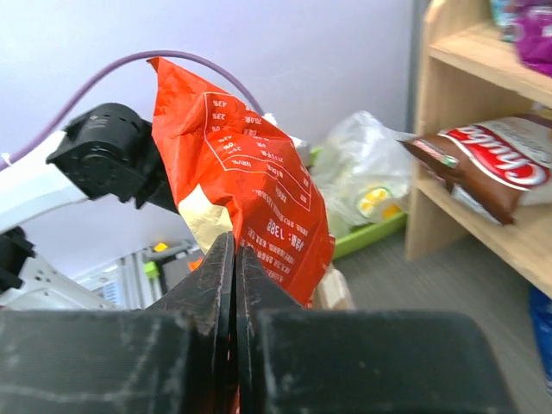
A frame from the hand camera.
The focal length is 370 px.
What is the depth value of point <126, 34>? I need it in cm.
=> It's 60.3 cm away.
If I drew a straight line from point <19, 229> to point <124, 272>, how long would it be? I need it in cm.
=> Just about 42.4 cm.
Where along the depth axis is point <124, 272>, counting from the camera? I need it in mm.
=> 858 mm from the camera.
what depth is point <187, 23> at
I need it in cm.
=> I'd say 63.1 cm.
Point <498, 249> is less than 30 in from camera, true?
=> Yes
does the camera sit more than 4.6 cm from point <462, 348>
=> No
